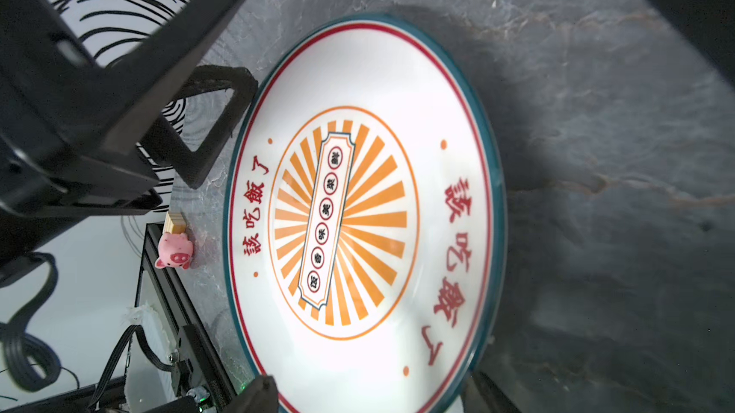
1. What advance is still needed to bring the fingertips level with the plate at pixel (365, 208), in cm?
Roughly 7.3 centimetres ahead of the tips.
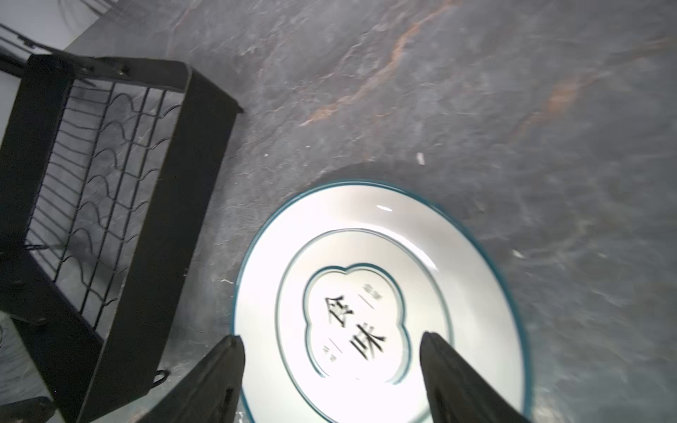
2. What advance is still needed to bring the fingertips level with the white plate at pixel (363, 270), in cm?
Roughly 7.7 centimetres ahead of the tips.
